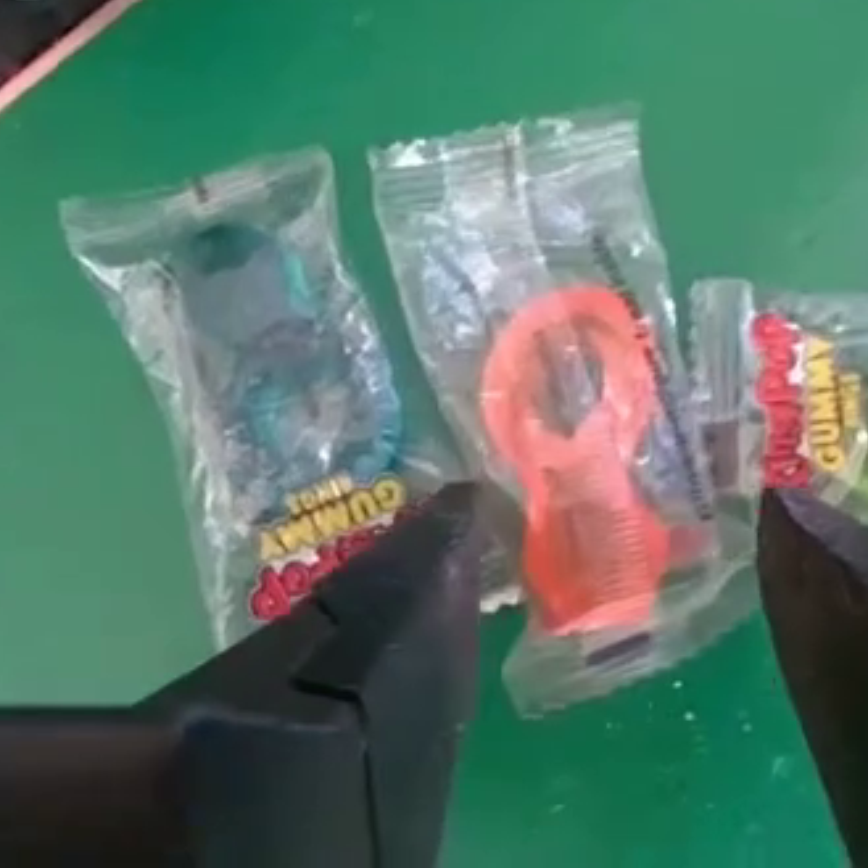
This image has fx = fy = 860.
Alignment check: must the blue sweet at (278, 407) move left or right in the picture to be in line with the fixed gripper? right
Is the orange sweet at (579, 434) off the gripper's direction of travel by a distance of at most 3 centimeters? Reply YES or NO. YES
